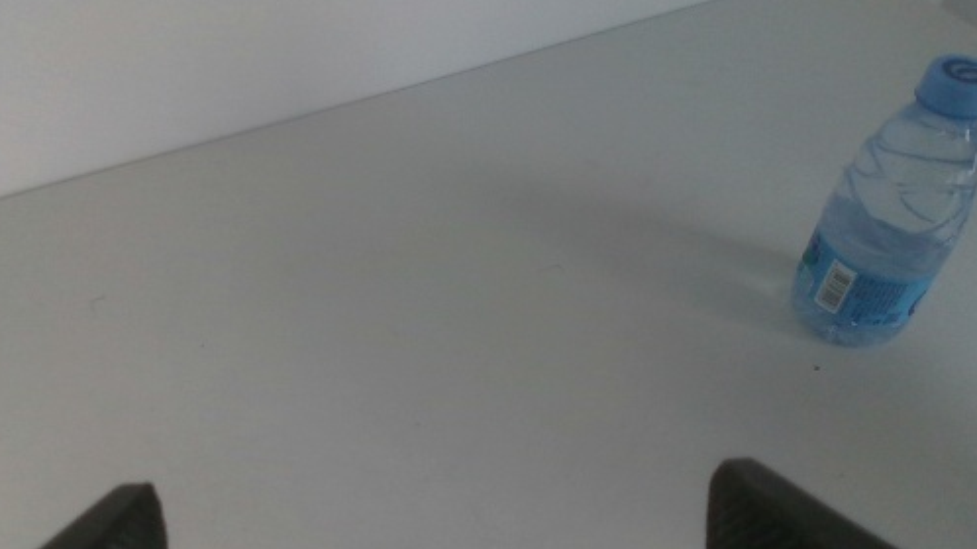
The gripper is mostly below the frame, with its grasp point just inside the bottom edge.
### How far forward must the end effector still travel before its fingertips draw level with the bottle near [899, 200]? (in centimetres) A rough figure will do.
32 centimetres

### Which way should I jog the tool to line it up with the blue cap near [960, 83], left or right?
right

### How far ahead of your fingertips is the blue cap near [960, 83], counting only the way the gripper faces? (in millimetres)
307 millimetres

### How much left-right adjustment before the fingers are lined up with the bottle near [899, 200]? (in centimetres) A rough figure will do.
right 23 centimetres

